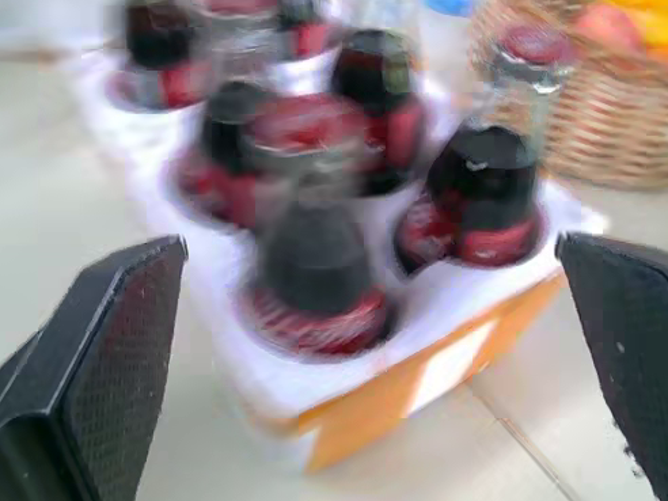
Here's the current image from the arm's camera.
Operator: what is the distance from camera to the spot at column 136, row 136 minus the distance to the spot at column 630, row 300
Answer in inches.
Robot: 7.4 inches
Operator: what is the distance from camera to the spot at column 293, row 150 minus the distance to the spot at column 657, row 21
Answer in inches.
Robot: -10.8 inches
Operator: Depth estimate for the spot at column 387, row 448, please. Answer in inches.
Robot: 10.9 inches
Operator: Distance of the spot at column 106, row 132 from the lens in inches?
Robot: 10.7 inches
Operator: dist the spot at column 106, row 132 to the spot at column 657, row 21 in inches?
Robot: 16.2 inches
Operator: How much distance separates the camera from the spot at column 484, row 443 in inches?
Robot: 11.2 inches
